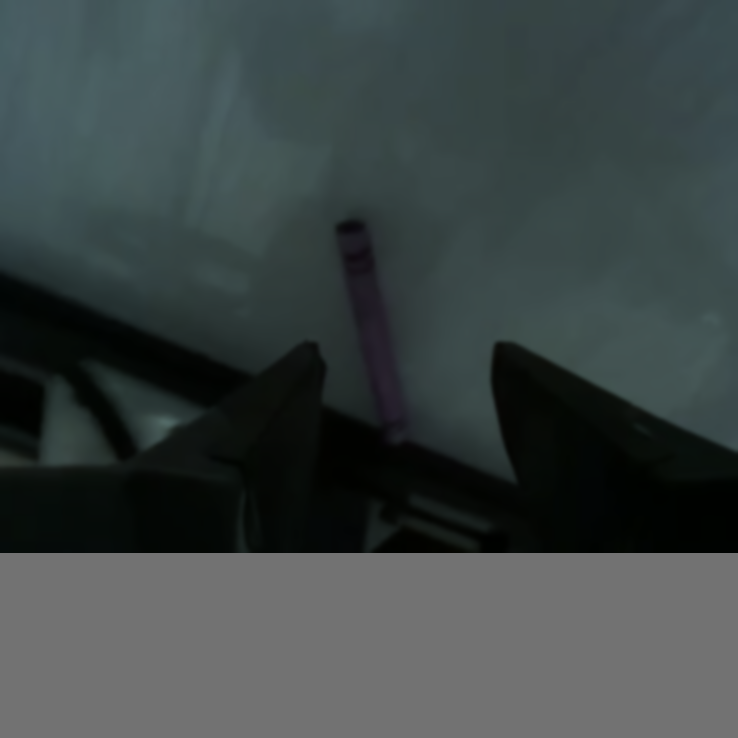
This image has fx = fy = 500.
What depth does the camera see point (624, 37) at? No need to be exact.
I'd estimate 0.09 m.

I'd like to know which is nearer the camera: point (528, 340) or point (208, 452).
Should be point (208, 452).

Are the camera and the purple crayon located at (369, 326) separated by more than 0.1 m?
Yes.

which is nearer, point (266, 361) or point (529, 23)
I'd say point (529, 23).

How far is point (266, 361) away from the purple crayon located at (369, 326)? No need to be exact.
~0.04 m

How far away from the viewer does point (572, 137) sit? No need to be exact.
0.10 m.

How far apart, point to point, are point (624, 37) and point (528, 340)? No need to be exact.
Best guess: 0.07 m.

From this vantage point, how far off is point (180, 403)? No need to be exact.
I'd estimate 0.14 m.

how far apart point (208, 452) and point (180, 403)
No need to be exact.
I'd say 0.09 m.

